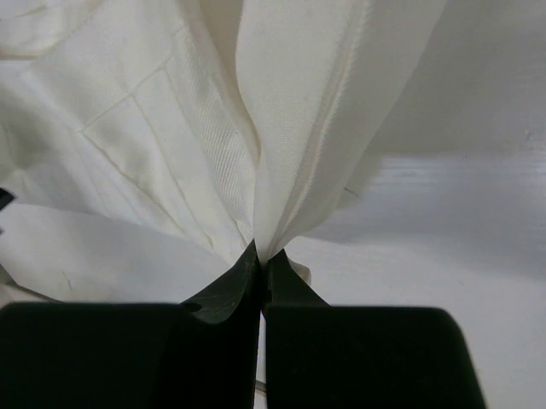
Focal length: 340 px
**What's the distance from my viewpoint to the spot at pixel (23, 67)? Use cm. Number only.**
23.5

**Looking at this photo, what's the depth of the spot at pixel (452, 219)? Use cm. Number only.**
15.8

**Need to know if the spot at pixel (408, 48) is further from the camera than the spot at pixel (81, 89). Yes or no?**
no

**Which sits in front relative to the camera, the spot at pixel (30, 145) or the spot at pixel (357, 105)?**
spot at pixel (357, 105)

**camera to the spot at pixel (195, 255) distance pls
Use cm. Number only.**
28.2

